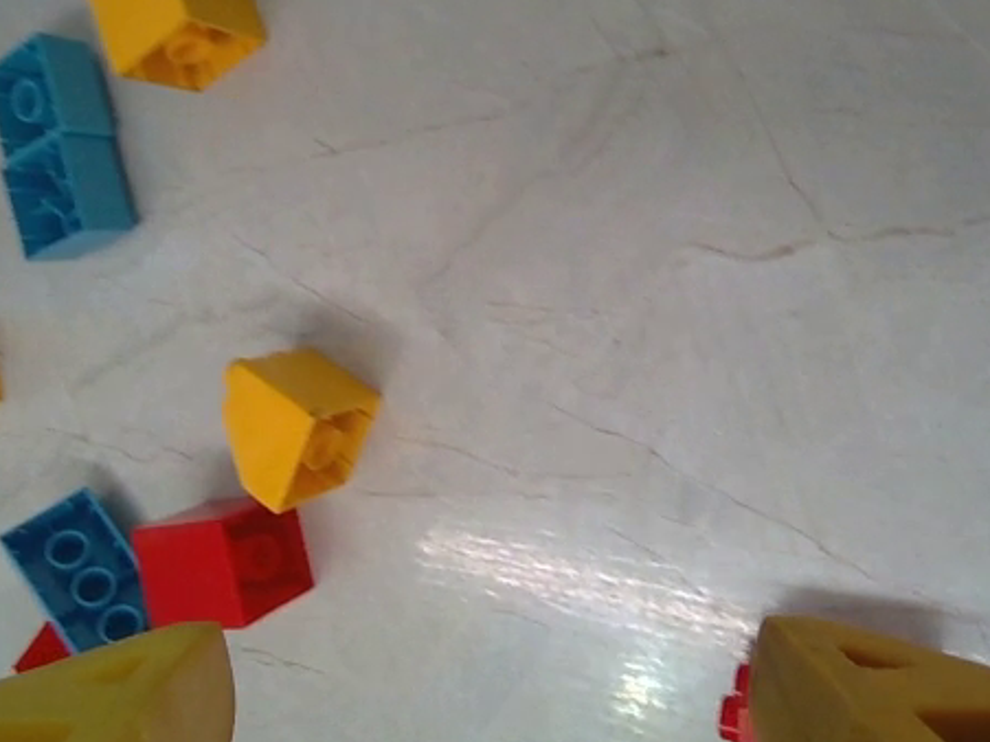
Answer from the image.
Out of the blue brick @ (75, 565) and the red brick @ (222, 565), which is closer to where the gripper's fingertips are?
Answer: red brick
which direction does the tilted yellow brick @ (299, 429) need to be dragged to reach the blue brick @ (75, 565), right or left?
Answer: left
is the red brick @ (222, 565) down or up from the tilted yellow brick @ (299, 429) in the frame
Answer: down
